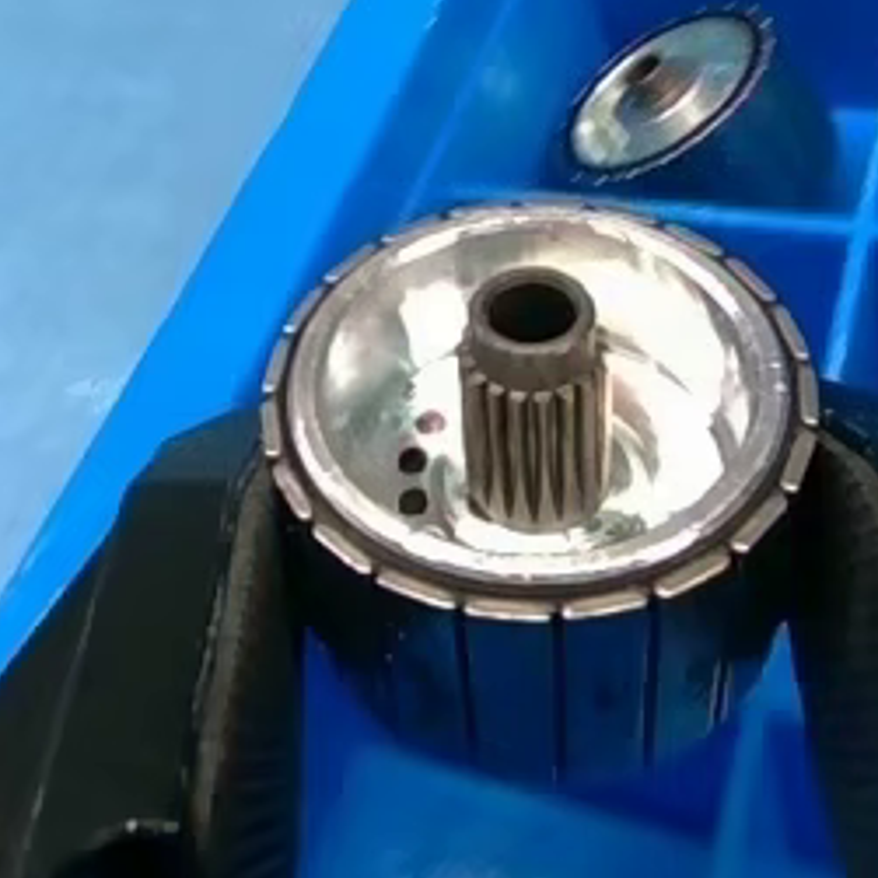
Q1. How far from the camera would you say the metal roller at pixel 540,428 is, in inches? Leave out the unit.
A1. 3.4

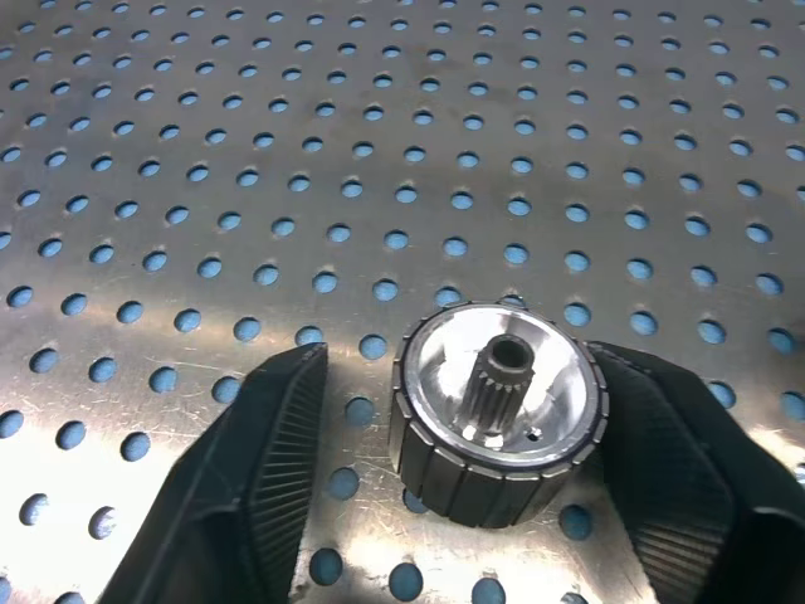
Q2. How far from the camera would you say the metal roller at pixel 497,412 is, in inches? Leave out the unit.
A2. 3.2

